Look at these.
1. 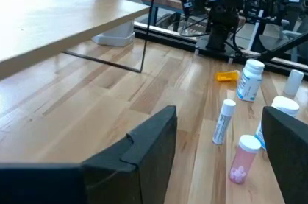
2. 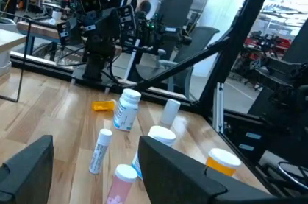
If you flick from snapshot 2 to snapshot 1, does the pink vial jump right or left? Right
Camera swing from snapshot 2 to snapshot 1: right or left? Left
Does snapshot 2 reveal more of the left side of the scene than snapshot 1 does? No
